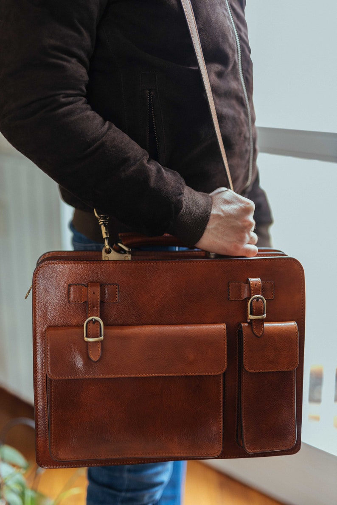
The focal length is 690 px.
[request] What's the 3D distance the large front pocket @ (137, 392) to the jacket cuff @ (192, 217)? (Unit: mm) Number only.
[reply] 285
[request] The brown leather briefcase @ (166, 357) — depth? (Unit: mm) Number only.
[reply] 1066
[request] Estimate depth: the pocket flap @ (138, 351). (Unit: mm) Number only.
[reply] 1060
[request] How much distance separates the camera from the large front pocket @ (137, 392)? (Unit: mm) Number only.
[reply] 1076
[request] Depth reading at the jacket chest pocket zipper @ (152, 129)? (Unit: mm) Number only.
[reply] 1049
[request] Please tell me the depth of the jacket cuff @ (192, 217) as seen from the camera. (Unit: mm) Number only.
[reply] 1047
[request] Let me know whether the surface at (205, 215) is farther from the camera than 600 mm. (yes/no)
[reply] Yes.
[request] Does the surface at (285, 427) sit beyond the 600 mm mark from the camera? (yes/no)
[reply] Yes.
